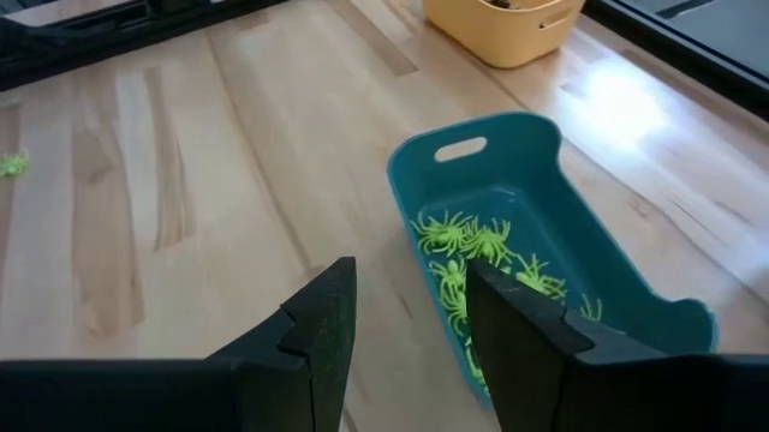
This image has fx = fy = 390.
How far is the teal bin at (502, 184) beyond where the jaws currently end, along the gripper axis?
Looks like 15.5 cm.

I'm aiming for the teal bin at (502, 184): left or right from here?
From what I can see, right.

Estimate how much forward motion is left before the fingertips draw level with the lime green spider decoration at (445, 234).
I'd say 12.5 cm.

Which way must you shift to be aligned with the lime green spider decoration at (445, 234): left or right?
I'm going with right.

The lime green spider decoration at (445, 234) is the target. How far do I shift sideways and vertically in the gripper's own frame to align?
Go 2.8 cm right and 4.2 cm down.

